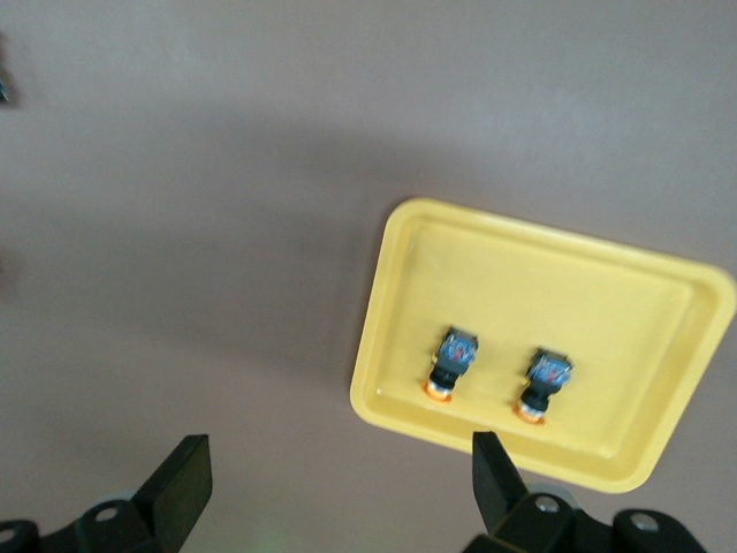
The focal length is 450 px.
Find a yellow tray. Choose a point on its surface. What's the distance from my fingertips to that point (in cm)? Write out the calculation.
Where the fingertips would meet: at (341, 440), depth ≈ 16.4 cm
Yellow tray: at (638, 317), depth ≈ 44.8 cm
Forward = object depth − fingertip depth = 44.8 − 16.4 = 28.4 cm
Right of the fingertips ≈ 28.2 cm
Down from the fingertips ≈ -2.0 cm
Distance = √(forward² + right² + down²) = √(28.4² + 28.2² + (-2.0)²) = 40.1 cm
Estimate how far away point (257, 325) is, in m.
0.536
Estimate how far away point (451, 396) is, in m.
0.516
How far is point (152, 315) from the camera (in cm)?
56.0
